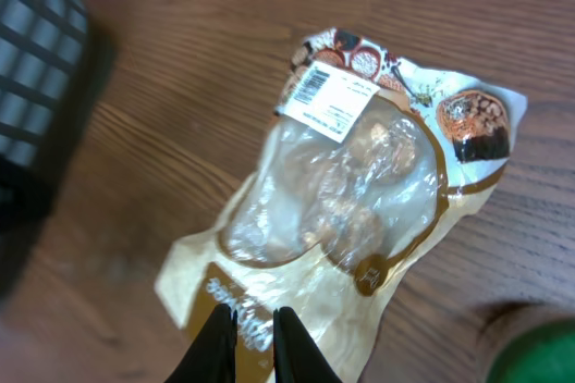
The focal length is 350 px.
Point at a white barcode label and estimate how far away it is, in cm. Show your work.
Pixel: (328, 101)
Opposite edges: (314, 128), (345, 71)
Size in the image = √((345 − 314)² + (128 − 71)²) = 65 px
Actual size ≈ 4.0 cm
Distance = focal length × actual size ÷ size in the image = 350 × 4.0 ÷ 65 = 21.5 cm
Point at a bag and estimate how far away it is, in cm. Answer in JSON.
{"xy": [391, 139], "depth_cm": 19.0}
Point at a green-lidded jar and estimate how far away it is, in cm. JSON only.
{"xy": [548, 346], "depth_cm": 10.1}
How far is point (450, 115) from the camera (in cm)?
18.8
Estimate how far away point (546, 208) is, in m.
0.176
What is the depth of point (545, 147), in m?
0.181
